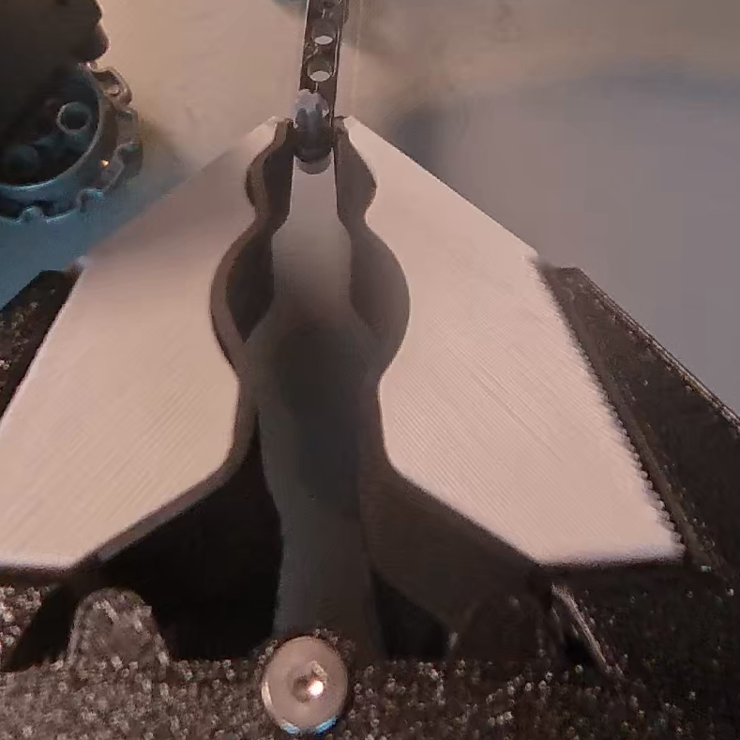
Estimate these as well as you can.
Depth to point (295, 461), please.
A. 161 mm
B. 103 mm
A
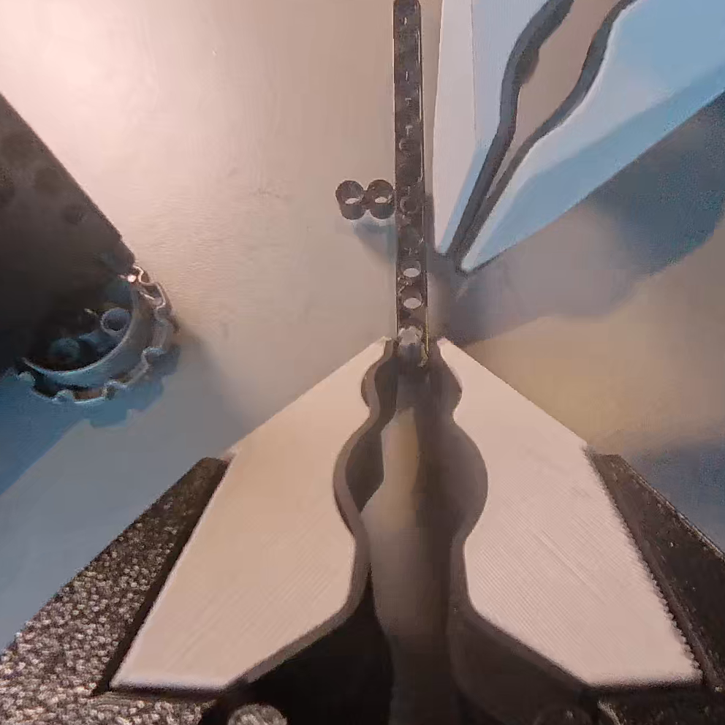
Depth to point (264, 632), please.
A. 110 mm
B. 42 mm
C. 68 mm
C
